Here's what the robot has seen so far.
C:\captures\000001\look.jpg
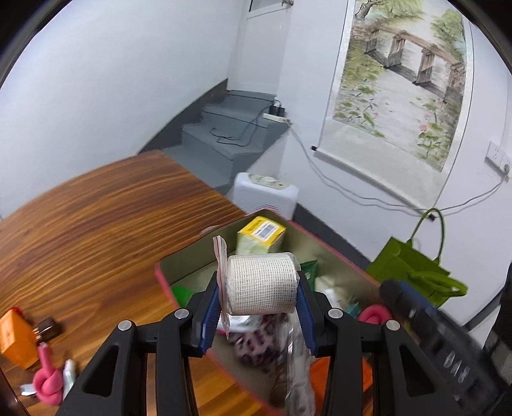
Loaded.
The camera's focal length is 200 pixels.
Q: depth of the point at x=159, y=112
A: 1.370 metres
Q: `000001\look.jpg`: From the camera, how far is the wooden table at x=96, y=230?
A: 0.273 metres
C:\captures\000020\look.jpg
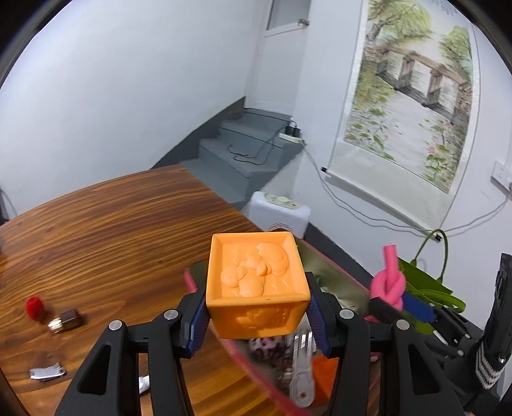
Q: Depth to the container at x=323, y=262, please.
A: 0.281 metres
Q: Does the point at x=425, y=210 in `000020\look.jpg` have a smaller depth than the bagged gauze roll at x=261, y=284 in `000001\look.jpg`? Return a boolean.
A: false
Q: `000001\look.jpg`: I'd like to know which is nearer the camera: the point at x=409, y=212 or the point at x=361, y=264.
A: the point at x=409, y=212
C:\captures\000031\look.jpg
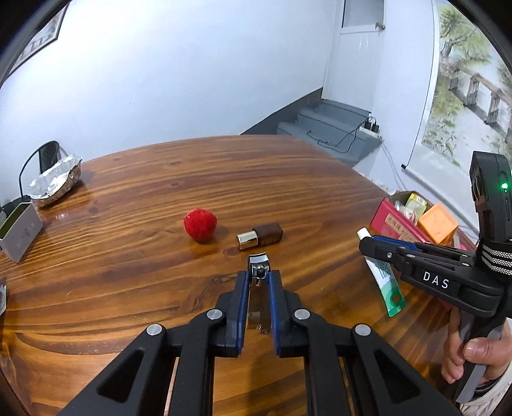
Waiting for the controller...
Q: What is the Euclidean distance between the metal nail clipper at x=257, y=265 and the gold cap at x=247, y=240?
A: 0.117 metres
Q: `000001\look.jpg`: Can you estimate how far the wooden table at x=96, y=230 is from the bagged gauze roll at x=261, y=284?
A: 0.348 metres
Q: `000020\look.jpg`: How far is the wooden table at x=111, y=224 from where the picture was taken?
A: 0.352 metres
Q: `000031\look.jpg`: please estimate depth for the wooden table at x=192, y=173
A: 0.393 metres
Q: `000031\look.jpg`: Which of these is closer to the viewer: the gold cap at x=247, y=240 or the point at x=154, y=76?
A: the gold cap at x=247, y=240
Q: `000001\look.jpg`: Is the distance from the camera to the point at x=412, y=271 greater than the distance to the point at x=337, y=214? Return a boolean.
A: false
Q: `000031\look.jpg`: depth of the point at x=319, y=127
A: 1.568 metres
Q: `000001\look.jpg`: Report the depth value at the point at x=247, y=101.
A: 1.460 metres
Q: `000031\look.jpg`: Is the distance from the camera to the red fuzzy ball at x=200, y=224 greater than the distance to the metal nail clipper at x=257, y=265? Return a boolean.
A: true
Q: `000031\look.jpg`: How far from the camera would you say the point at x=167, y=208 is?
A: 0.294 metres
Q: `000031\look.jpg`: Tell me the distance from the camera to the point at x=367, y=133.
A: 1.190 metres
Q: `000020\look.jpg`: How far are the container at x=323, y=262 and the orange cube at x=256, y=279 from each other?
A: 0.205 metres
